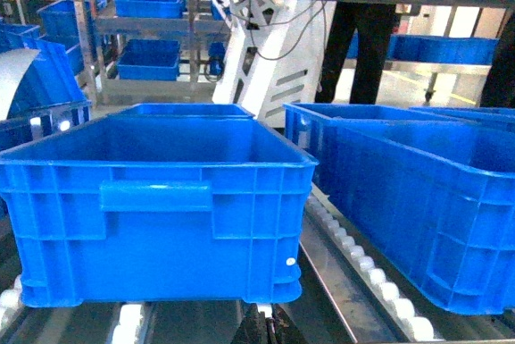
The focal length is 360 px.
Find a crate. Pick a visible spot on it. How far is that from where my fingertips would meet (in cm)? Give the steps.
Where the fingertips would meet: at (268, 305), depth: about 10.0 cm
Crate: at (158, 242), depth: about 36.7 cm
Ahead = object depth - fingertip depth = 36.7 - 10.0 = 26.7 cm
Right of the fingertips: about -8.9 cm
Down from the fingertips: about -0.4 cm
Straight-line distance = sqrt(ahead^2 + right^2 + down^2) = sqrt(26.7^2 + (-8.9)^2 + (-0.4)^2) = 28.1 cm
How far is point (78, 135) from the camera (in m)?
0.553
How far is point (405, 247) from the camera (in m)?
0.475
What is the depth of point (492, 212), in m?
0.355
